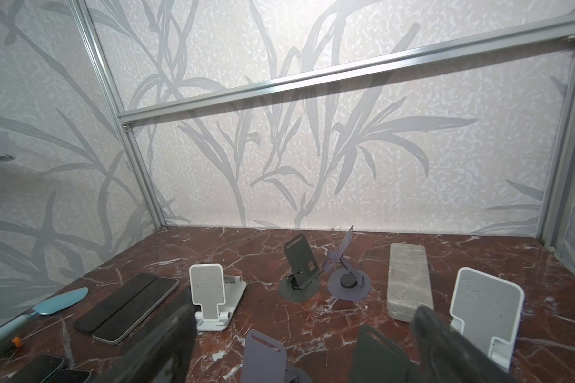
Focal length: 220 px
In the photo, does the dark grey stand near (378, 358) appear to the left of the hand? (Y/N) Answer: N
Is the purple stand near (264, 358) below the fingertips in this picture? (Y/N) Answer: Y
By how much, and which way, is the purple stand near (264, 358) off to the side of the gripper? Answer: left by 43mm
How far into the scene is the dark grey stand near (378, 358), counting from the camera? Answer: approx. 242mm
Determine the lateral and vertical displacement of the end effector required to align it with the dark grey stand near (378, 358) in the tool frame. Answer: right by 84mm and down by 175mm
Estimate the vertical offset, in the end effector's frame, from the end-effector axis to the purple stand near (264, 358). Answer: down by 171mm
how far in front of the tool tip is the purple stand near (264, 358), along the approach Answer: approx. 74mm
